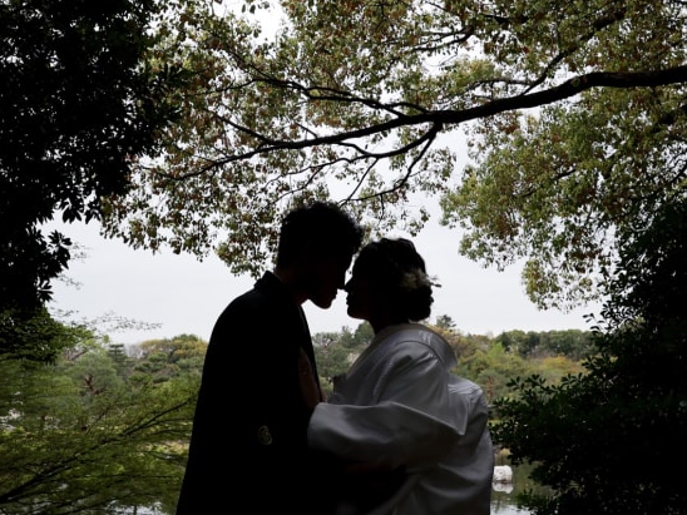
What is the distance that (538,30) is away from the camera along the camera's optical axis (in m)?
5.18

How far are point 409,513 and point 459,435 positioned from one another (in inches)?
9.7

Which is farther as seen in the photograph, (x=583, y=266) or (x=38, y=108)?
(x=583, y=266)

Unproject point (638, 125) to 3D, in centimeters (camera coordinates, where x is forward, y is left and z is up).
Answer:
(721, -317, 142)

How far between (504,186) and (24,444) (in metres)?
7.34

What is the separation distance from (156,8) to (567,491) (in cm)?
390

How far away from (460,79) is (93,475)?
5.42m

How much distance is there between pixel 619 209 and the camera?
827 centimetres

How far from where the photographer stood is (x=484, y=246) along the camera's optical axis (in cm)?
1136

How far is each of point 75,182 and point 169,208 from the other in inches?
164

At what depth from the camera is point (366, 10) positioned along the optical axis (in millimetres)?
6363

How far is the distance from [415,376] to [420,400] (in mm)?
66

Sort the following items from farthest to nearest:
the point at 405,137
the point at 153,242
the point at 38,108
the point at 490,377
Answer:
the point at 490,377 > the point at 405,137 > the point at 153,242 > the point at 38,108

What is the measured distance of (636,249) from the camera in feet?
14.6

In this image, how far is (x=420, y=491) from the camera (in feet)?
6.17

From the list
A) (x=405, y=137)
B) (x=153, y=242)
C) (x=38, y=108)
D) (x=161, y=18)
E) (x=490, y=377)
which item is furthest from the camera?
(x=490, y=377)

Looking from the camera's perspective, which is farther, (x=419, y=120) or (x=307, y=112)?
(x=307, y=112)

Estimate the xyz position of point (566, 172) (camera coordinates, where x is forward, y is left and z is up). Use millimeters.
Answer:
(9330, -3085, 1194)

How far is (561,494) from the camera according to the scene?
15.0 ft

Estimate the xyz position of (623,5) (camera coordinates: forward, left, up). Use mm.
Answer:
(5206, -2195, 1979)

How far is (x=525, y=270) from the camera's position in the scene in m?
11.3

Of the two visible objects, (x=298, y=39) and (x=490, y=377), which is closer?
(x=298, y=39)

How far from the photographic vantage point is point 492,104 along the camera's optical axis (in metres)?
6.23
